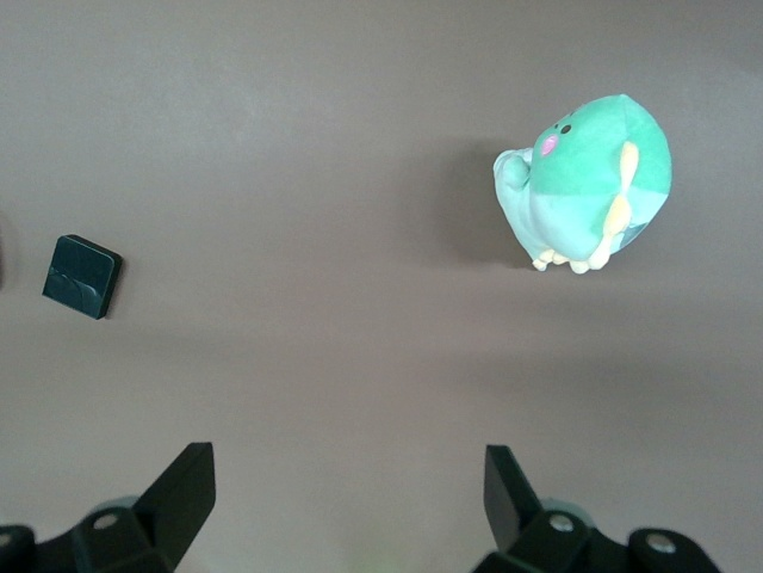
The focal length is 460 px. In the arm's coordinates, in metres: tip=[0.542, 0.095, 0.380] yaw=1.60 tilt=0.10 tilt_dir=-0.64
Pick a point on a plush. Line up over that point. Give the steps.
Plush: at (578, 193)
Going straight down, the gripper lands at: (392, 275)
Error right in the image ≈ 0.147 m
Error up in the image ≈ 0.091 m
Image right, in the arm's axes = (cos(yaw), sin(yaw)) = (cos(1.60), sin(1.60)) = (-0.029, 1.000)
Image up, in the arm's axes = (-sin(yaw), cos(yaw)) = (-1.000, -0.029)
Move = error right × image right + error up × image up = 0.147 × (-0.029, 1.000) + 0.091 × (-1.000, -0.029) = (-0.095, 0.144) m
Target = tip + move = (0.542, 0.095) + (-0.095, 0.144) = (0.447, 0.239) m
Distance to move = √((-0.095)² + 0.144²) = 0.173 m
Lined up before moving (within 0.02 m)? 0.173 ≥ 0.02, so no
